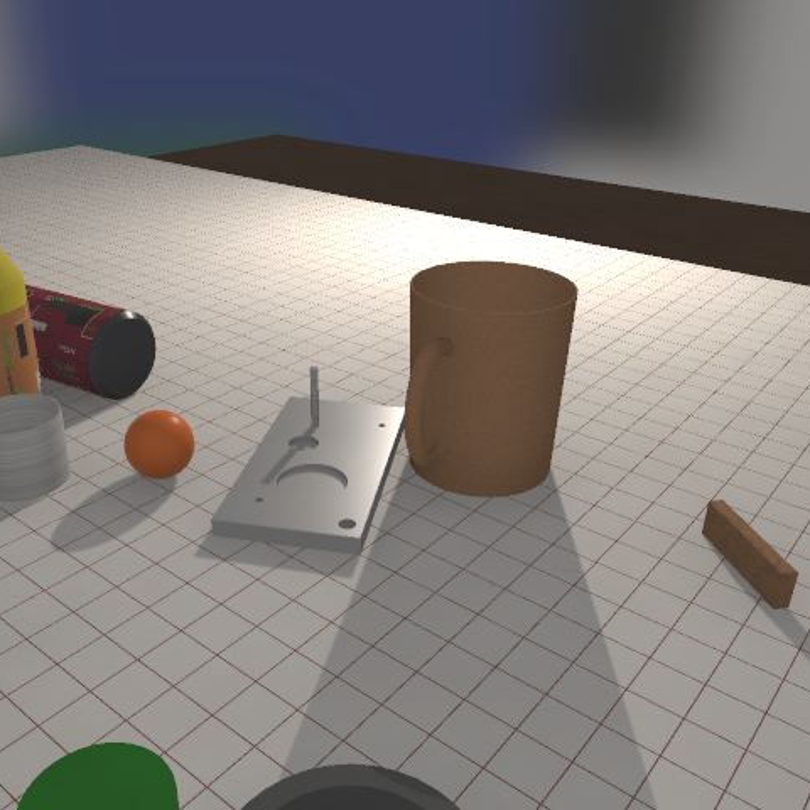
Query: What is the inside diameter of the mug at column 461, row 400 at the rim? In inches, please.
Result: 3.7
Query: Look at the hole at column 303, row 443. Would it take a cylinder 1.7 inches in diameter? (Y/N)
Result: N.
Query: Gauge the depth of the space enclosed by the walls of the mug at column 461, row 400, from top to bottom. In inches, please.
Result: 4.5
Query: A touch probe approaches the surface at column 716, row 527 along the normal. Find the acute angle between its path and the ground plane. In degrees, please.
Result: 0
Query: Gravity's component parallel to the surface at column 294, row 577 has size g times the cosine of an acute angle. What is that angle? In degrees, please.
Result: 90
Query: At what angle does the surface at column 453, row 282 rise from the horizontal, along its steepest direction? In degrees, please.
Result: 88
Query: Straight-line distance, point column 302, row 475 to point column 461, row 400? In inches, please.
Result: 4.3
